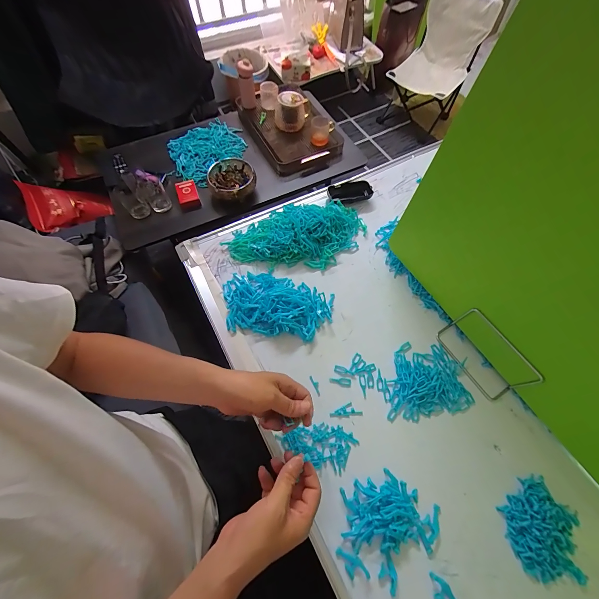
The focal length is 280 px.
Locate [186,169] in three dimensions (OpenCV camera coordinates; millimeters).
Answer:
(-369, -426, 915)

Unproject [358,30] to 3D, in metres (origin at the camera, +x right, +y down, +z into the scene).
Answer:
(0.288, -1.312, 1.368)

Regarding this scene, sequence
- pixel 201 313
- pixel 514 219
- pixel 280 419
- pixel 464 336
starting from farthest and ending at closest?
pixel 201 313 > pixel 464 336 > pixel 514 219 > pixel 280 419

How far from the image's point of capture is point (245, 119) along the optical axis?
1.03 m

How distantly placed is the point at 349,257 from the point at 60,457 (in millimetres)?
552

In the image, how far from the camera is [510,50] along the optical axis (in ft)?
1.01

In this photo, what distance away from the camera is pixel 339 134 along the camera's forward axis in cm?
91.3

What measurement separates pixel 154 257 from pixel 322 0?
1.48m

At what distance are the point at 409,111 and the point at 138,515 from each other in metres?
1.98

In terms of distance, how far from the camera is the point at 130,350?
396 millimetres

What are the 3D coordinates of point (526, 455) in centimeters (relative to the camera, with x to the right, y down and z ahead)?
(38.2, 26.3, 47.2)

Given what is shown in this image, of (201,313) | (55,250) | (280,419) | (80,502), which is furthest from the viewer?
(201,313)

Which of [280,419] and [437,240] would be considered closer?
[280,419]

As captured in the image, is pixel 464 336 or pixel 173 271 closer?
pixel 464 336

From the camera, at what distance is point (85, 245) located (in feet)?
2.67

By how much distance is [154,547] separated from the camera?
34.0 cm

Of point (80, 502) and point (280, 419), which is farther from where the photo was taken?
point (280, 419)

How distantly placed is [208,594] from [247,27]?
2.14 meters

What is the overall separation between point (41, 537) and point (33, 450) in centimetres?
6.9

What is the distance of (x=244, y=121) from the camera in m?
1.03

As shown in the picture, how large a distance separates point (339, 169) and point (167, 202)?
0.55m

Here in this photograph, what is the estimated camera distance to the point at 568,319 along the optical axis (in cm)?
47.6

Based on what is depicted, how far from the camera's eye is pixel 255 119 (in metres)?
1.02
